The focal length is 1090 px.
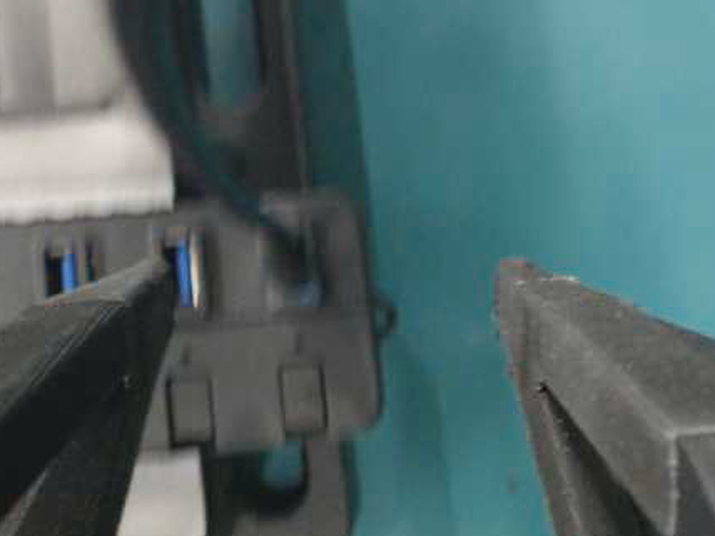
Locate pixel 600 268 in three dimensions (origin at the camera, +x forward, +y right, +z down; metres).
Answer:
(0.270, 0.060, 0.000)

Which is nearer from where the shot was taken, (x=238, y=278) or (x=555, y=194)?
(x=238, y=278)

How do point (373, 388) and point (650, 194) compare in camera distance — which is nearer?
point (373, 388)

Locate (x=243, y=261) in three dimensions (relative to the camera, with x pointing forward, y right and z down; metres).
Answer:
(0.202, -0.021, -0.001)

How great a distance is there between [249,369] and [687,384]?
0.113m

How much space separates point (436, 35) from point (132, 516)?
0.146m

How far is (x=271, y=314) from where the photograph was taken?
20.1 cm

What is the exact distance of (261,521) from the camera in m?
0.239

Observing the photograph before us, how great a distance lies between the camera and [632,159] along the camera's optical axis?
27.6 centimetres

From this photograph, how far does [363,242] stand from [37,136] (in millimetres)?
64

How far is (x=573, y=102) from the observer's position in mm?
277

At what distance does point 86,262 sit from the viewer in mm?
197

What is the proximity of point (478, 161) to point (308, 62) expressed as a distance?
49 millimetres

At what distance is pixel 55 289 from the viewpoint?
0.197 meters

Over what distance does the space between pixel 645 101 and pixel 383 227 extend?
0.077 meters

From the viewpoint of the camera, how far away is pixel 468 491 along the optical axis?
256mm

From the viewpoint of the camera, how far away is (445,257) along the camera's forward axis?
26.5 cm

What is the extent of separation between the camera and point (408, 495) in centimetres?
25.4

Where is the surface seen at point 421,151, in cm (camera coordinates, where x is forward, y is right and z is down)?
(27.0, 1.6, -2.9)

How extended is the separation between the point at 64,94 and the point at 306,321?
0.075 metres

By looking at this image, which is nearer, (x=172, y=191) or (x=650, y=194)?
(x=172, y=191)
